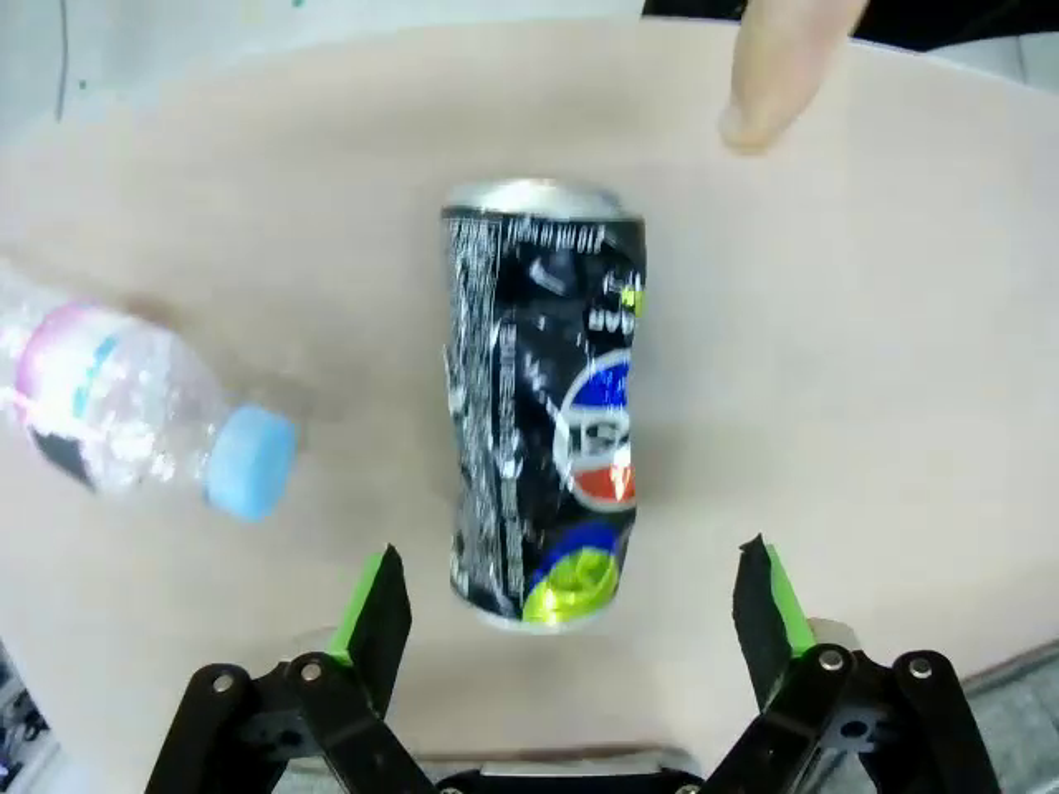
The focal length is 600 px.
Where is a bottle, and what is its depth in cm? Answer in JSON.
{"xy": [141, 406], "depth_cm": 14.1}
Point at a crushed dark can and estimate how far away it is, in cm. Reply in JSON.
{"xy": [546, 416], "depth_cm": 14.2}
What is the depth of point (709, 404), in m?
0.189
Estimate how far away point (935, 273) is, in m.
0.176
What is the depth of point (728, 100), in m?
0.162
